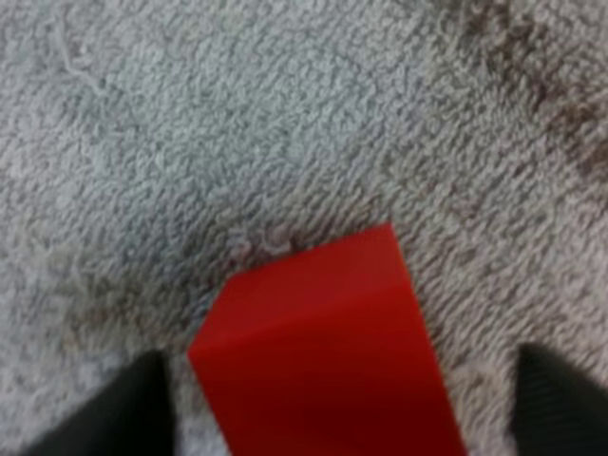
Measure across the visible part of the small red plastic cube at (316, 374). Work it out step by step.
True size ≈ 3.8 cm
Edge pixels: (212, 408), (428, 338)
Apparent size = sqrt((428 - 212)^2 + (408 - 338)^2) = 227 px
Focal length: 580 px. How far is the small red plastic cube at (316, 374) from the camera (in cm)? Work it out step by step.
Distance = focal length * true size / apparent size = 580 * 3.8 / 227 = 9.7 cm
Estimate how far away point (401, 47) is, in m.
0.113
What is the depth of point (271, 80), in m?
0.117
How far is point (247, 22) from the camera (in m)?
0.114
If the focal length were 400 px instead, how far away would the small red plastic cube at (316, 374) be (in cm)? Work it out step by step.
Distance = focal length * true size / apparent size = 400 * 3.8 / 227 = 6.7 cm
